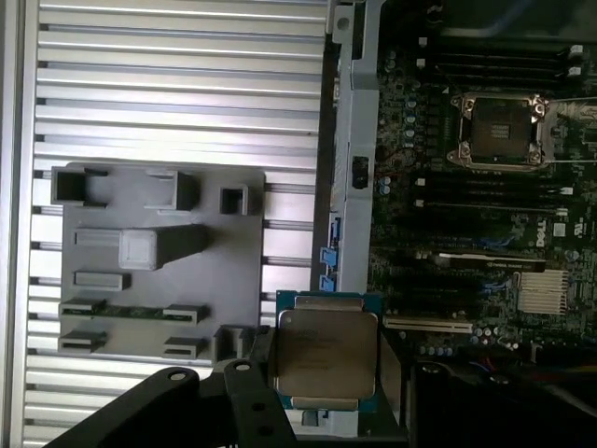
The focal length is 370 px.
<question>Width of the grey fixture tray at (162, 240) greater than 51 centimetres? True or false?</question>
<answer>false</answer>
<question>What distance is the grey fixture tray at (162, 240) from the camera at?</question>
<answer>27.3 centimetres</answer>
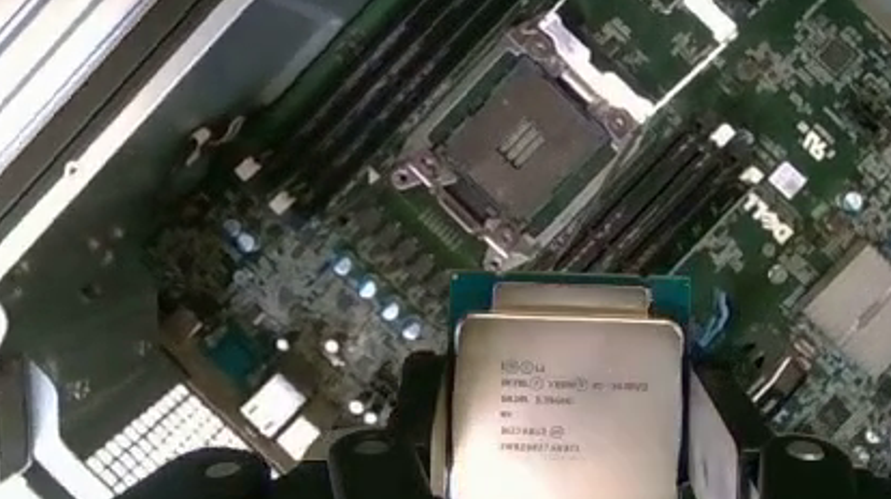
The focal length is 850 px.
<question>Width of the chip at (532, 136) greater than 9 centimetres? True or false?</question>
<answer>false</answer>
<question>What distance is the chip at (532, 136) from the camera at?</question>
<answer>37.1 centimetres</answer>
